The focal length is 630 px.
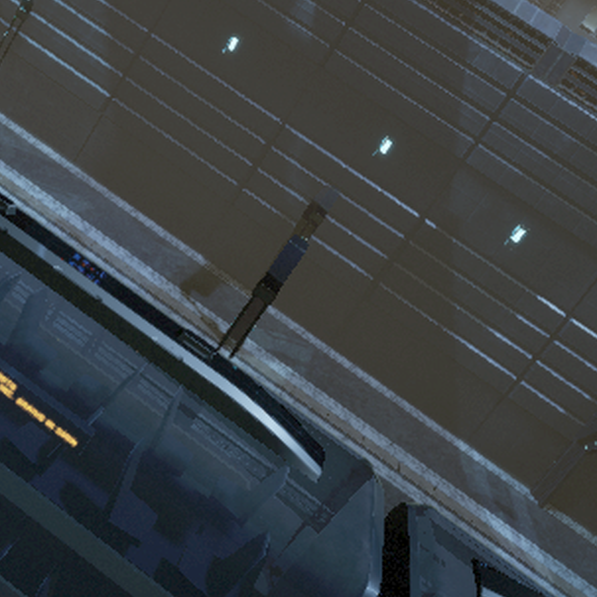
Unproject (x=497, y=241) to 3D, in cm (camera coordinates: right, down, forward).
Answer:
(694, -220, 2224)

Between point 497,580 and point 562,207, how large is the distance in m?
16.8

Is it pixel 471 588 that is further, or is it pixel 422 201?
pixel 422 201

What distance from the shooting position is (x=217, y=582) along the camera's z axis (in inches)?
274

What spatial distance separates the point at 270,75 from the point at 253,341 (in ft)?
30.5

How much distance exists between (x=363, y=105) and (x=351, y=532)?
1673 centimetres

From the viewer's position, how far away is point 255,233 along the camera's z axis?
2344 cm

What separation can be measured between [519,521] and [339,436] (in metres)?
7.03

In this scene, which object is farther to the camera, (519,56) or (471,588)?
(519,56)

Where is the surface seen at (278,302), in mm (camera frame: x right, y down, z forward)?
(-751, -98, 24102)

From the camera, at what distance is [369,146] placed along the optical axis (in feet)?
71.7

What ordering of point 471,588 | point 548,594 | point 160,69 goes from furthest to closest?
point 160,69, point 548,594, point 471,588

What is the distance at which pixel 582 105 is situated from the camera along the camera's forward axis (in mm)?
20641

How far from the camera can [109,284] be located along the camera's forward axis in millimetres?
6959

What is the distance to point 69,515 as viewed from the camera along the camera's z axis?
697 cm

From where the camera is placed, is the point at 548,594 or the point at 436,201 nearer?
the point at 548,594

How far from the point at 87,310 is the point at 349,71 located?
16.8 metres

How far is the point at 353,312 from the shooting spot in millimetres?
24004

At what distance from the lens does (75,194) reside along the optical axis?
70.8ft

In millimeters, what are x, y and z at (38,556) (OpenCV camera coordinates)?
(-3284, 3101, 8706)

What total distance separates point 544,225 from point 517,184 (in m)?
1.77

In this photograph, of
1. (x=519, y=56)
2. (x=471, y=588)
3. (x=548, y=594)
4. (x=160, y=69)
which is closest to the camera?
(x=471, y=588)

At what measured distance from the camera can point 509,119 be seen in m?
20.7
